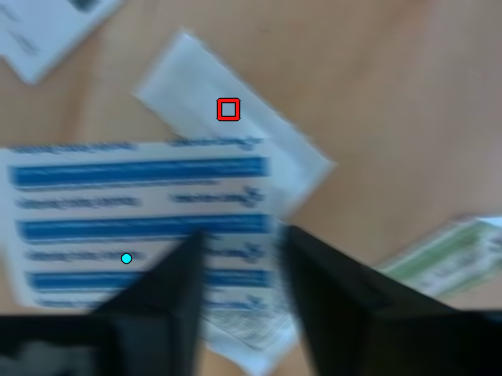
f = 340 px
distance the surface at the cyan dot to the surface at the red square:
5.9 cm
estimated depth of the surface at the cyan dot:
11.0 cm
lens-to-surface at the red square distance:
10.3 cm
